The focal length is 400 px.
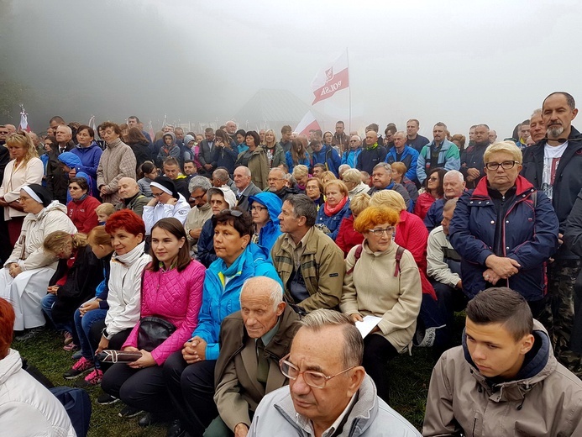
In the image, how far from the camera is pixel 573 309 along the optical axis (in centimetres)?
331

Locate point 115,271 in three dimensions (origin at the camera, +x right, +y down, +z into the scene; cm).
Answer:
(-176, 53, 399)

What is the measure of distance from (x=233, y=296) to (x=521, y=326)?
2148 mm

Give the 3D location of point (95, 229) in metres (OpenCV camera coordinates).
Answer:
(-2.12, 0.11, 4.30)

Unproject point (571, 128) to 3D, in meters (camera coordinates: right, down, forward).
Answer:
(2.49, -0.79, 3.52)

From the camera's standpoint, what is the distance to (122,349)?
11.8 ft

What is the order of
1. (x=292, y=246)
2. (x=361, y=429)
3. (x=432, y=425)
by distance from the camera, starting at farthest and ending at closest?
(x=292, y=246) → (x=432, y=425) → (x=361, y=429)

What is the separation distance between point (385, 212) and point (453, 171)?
2008mm

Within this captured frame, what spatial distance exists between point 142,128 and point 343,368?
39.3ft

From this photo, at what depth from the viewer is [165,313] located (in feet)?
11.7

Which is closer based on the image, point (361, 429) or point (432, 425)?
point (361, 429)

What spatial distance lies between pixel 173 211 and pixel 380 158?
506cm

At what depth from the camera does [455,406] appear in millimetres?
2086

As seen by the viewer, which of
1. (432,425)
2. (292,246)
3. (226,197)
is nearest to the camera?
(432,425)

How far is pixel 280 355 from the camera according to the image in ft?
8.82

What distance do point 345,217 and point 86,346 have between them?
11.1ft

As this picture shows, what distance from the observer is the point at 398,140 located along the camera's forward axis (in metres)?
8.57

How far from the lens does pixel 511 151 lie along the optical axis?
3154 mm

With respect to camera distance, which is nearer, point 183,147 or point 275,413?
point 275,413

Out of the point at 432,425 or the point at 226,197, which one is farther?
the point at 226,197

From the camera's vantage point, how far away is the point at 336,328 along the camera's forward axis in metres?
1.72

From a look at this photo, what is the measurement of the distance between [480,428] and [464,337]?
0.43m

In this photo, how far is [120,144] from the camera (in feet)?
23.0
